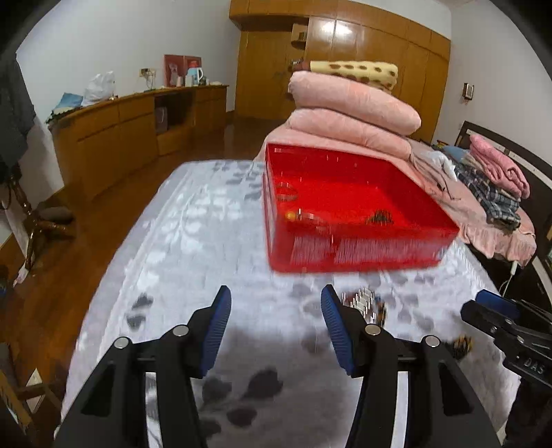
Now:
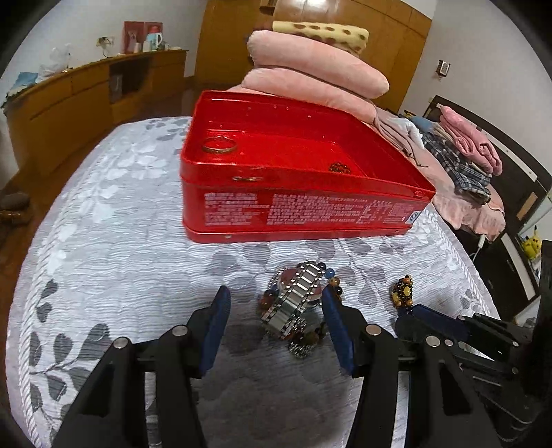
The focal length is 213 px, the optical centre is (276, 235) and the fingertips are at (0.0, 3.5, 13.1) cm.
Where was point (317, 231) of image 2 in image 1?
[368, 266]
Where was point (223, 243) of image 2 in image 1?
[300, 275]
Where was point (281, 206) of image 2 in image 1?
[344, 249]
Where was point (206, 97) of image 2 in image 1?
[269, 149]
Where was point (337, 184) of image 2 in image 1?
[384, 233]
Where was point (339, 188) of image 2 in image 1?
[385, 235]
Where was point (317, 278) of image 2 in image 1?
[369, 303]
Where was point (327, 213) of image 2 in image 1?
[376, 253]
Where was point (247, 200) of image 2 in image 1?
[322, 244]
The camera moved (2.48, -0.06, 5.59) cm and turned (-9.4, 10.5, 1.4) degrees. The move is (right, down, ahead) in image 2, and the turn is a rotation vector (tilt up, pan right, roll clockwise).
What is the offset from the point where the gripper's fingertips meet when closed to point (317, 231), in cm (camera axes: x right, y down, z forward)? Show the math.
Same point in image 1: (368, 266)
Lens distortion: small
Corrected for the turn = (368, 266) rotated by (9.4, -10.5, -1.4) degrees = (324, 228)
Shift in x = 324 - 317 = 7 px, too small to triangulate
Estimated depth: about 17.1 cm
Right of the camera = (x - centre x) * depth / focal length = (317 - 276) * 17.1 / 213 = 3.3 cm
Down from the camera = (y - centre y) * depth / focal length = (231 - 235) * 17.1 / 213 = -0.3 cm
Offset = (right, down, depth) - fingertips = (3.3, -0.3, 17.1) - (0.0, 3.5, 13.1) = (3.3, -3.8, 4.0) cm
Between the fingers? no
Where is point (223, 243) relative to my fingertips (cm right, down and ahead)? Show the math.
Same point in image 1: (300, 275)
Lens distortion: too large to triangulate
Estimated depth: about 15.8 cm
Right of the camera = (x - centre x) * depth / focal length = (223 - 276) * 15.8 / 213 = -3.9 cm
Down from the camera = (y - centre y) * depth / focal length = (243 - 235) * 15.8 / 213 = 0.6 cm
Offset = (right, down, depth) - fingertips = (-3.9, 0.6, 15.8) - (0.0, 3.5, 13.1) = (-3.9, -2.9, 2.7) cm
Between the fingers? no
